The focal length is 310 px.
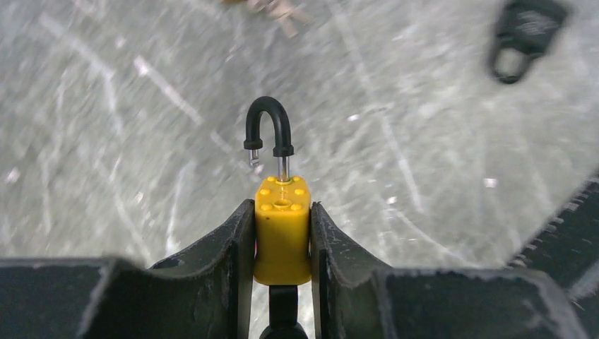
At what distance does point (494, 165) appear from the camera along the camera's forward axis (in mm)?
321

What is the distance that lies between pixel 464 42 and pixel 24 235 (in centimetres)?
51.0

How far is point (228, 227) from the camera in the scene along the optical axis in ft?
0.347

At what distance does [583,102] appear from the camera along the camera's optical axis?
323 mm

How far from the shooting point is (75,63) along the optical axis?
0.322 m

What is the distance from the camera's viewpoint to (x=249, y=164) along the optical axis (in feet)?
1.045

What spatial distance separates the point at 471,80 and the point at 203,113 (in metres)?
0.288

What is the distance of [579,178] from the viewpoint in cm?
32.1

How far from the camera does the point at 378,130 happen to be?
0.321 metres

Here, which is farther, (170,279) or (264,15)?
(264,15)

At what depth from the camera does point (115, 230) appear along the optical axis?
1.043 feet

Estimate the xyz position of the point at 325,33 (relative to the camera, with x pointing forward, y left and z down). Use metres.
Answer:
(0.324, -0.029, -0.147)

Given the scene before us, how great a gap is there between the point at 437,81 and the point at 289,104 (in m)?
0.159

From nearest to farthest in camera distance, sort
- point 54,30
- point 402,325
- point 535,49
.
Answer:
point 402,325 < point 535,49 < point 54,30

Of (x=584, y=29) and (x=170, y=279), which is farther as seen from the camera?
(x=584, y=29)

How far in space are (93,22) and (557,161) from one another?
0.518 m

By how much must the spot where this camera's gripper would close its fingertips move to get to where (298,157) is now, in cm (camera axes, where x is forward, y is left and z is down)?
(17.1, -0.6, -3.2)

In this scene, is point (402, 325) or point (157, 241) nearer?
point (402, 325)

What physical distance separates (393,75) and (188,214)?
0.261 metres

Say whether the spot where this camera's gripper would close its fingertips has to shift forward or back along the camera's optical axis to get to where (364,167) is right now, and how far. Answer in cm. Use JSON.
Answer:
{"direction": "forward", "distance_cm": 17.1}

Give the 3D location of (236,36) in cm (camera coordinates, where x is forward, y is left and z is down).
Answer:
(32.4, 6.7, -14.4)

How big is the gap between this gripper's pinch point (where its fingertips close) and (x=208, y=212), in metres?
0.193

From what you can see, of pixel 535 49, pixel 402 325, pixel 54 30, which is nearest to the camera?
pixel 402 325

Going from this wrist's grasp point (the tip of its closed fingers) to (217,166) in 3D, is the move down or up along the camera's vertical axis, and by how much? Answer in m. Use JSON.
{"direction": "up", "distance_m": 0.023}

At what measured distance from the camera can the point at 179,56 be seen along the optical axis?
0.323 meters

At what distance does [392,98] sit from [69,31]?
352 mm

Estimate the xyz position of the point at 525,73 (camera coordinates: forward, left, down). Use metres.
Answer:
(0.319, -0.239, -0.103)
